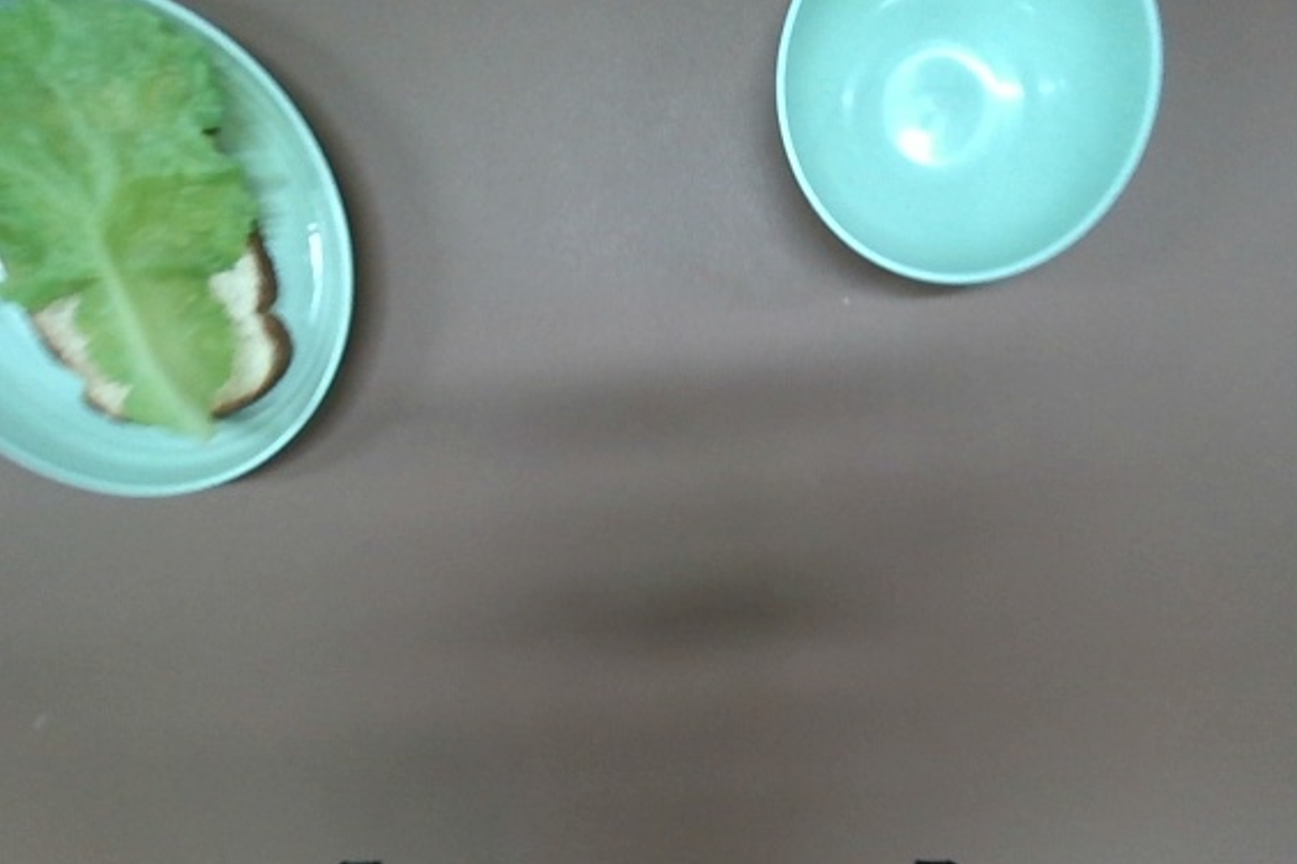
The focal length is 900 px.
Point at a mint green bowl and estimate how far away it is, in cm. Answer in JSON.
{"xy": [968, 120], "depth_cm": 35.1}
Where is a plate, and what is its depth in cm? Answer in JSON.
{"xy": [26, 408], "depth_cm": 38.4}
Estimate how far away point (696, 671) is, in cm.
43.1
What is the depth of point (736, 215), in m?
0.37
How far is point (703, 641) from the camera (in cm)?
42.7
